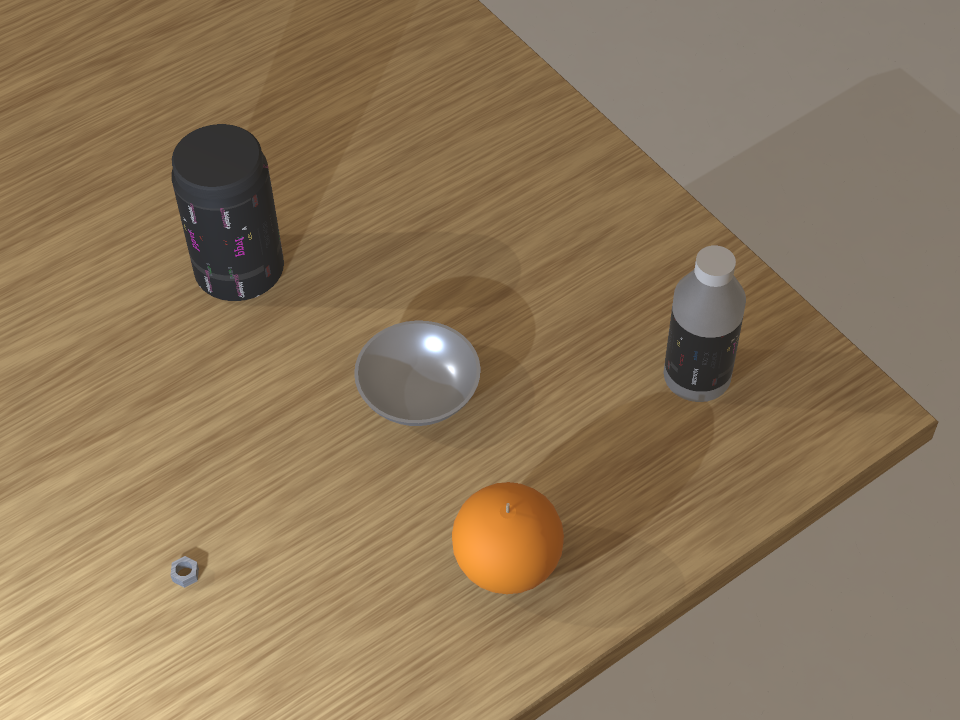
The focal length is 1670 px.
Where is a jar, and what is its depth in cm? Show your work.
Pixel: (227, 212)
Opposite edges: (210, 125), (245, 299)
Apparent size = √((245 − 210)² + (299 − 125)²) = 177 px
Real size ≈ 15.6 cm
Distance from the camera = focal length × real size / apparent size = 1670 × 15.6 / 177 = 147.2 cm
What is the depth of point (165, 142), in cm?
155.0
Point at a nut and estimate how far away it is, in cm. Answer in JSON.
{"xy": [181, 565], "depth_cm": 128.3}
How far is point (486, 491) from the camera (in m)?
1.243
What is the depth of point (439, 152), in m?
1.539
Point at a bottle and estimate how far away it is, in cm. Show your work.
Pixel: (705, 327)
Opposite edges: (671, 318), (740, 328)
Apparent size = √((740 − 671)² + (328 − 318)²) = 70 px
Real size ≈ 5.4 cm
Distance from the camera = focal length × real size / apparent size = 1670 × 5.4 / 70 = 128.8 cm
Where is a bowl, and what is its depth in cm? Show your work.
Pixel: (417, 372)
Opposite edges: (354, 373), (479, 373)
Apparent size = 479 − 354 = 125 px
Real size ≈ 10.2 cm
Distance from the camera = focal length × real size / apparent size = 1670 × 10.2 / 125 = 136.3 cm
